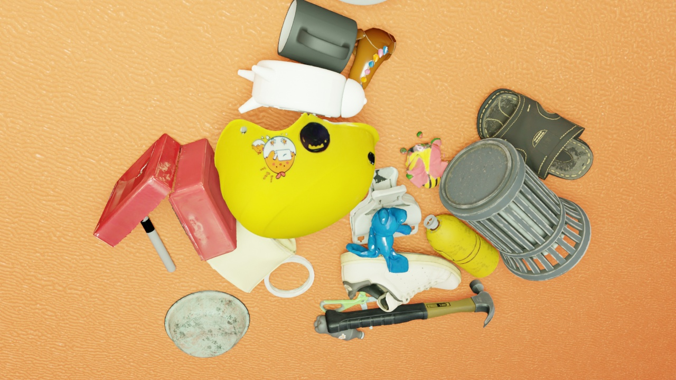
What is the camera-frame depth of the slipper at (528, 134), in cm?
81.9
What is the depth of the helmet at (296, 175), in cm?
68.6
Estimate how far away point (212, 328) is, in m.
0.888
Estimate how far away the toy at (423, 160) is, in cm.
81.9
